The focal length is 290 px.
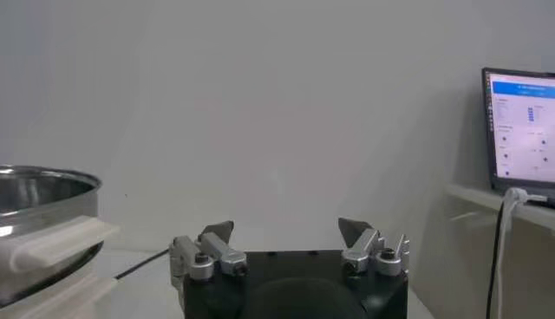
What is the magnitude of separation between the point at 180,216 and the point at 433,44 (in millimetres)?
664

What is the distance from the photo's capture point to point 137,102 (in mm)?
629

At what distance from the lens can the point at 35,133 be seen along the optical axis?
2.097 ft

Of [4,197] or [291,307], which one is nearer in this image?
[291,307]

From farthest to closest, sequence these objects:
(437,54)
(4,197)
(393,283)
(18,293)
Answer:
(437,54), (4,197), (18,293), (393,283)

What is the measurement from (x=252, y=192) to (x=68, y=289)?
0.41 meters

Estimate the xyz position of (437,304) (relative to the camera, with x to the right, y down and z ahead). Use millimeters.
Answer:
(371, 329, 663)

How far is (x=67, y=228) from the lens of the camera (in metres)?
0.27

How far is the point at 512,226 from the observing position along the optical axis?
445mm

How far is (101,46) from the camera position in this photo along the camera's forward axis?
0.61 metres

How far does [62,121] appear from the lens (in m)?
0.64

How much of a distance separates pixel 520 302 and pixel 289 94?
1.966 feet

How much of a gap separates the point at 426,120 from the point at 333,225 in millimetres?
307

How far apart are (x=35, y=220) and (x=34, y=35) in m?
0.58

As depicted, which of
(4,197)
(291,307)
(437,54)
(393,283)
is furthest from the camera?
(437,54)

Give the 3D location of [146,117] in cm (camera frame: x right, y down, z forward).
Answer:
(-29.5, -10.5, 63.3)

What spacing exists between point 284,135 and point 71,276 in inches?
17.65

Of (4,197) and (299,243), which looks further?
(299,243)

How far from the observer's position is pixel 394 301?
13.3 centimetres

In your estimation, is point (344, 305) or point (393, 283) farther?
point (393, 283)

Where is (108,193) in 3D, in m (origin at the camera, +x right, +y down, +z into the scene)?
(-0.395, 0.068, 0.657)

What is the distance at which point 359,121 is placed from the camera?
0.62m

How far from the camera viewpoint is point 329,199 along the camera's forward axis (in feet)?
2.11
